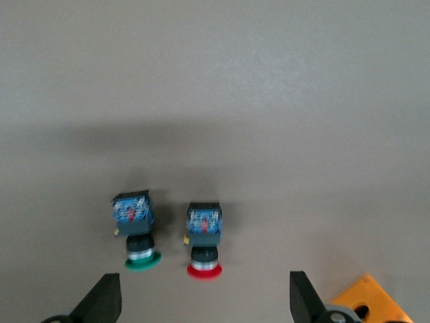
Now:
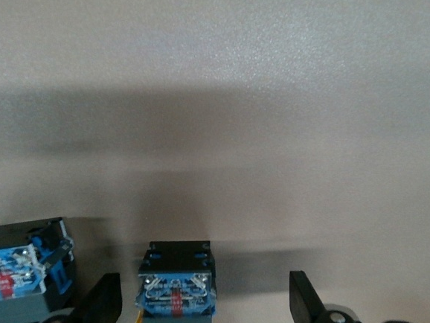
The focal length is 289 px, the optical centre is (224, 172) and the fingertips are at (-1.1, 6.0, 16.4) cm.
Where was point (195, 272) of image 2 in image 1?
[213, 210]
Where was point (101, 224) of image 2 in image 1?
[166, 193]
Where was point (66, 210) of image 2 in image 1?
[150, 186]
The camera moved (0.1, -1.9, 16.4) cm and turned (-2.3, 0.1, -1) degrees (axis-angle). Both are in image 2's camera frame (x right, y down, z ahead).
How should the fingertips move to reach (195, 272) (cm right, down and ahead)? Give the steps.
In image 1: (213, 210)
Lens distortion: small
Corrected for the turn = (213, 210) rotated by (2.3, -0.1, 1) degrees = (212, 198)
Shift in y = 198 - 272 = -74 px
Pixels from centre = 198 - 172 = 26 px
Depth = (focal length · move down - pixels from centre · move ahead) / shift = (289 · (-1.9) - 26 · 16.4) / (-74) = (-549.1 - 426.4) / (-74) = -975.5 / (-74) = 13.2 cm
Right of the camera = (x - centre x) · depth / focal length = (195 - 224) · 13.2 / 289 = -1.3 cm
Down from the camera = (y - centre y) · depth / focal length = (272 - 172) · 13.2 / 289 = 4.6 cm
From the fingertips = (right, down, depth) - fingertips = (-1.3, 4.6, 13.2) - (-1.1, 6.0, 16.4) = (-0.2, -1.4, -3.2) cm
Would closing now pinch that exact spot? maybe
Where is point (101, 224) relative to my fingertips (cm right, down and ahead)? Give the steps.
In image 1: (166, 193)
Lens distortion: small
Corrected for the turn = (166, 193) rotated by (2.3, -0.1, 1) degrees = (165, 180)
Shift in x = 165 - 101 = 64 px
Pixels from centre = 165 - 224 = -59 px
Depth = (focal length · move right - pixels from centre · move ahead) / shift = (289 · 0.1 - (-59) · 16.4) / 64 = (28.9 - (-967.6)) / 64 = 996.5 / 64 = 15.6 cm
Right of the camera = (x - centre x) · depth / focal length = (101 - 224) · 15.6 / 289 = -6.6 cm
Down from the camera = (y - centre y) · depth / focal length = (224 - 172) · 15.6 / 289 = 2.8 cm
From the fingertips = (right, down, depth) - fingertips = (-6.6, 2.8, 15.6) - (-1.1, 6.0, 16.4) = (-5.5, -3.2, -0.8) cm
Would closing now pinch that exact spot? no
